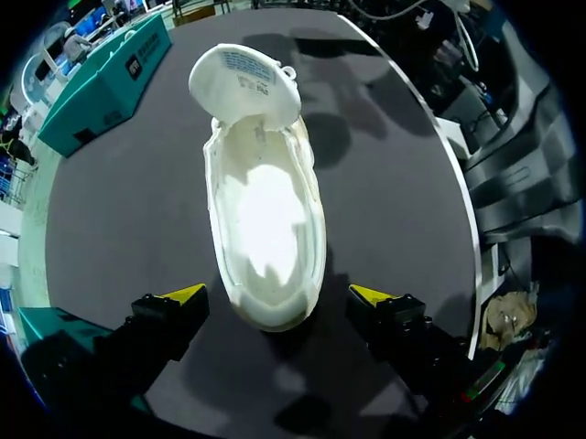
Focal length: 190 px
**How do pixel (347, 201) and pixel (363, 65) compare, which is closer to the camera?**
pixel (347, 201)

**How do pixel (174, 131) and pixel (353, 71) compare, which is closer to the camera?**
pixel (174, 131)

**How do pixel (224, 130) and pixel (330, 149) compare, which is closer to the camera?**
pixel (224, 130)

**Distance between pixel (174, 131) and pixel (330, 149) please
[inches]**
9.5

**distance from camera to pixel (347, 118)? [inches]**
10.3

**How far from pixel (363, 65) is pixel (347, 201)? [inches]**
13.9

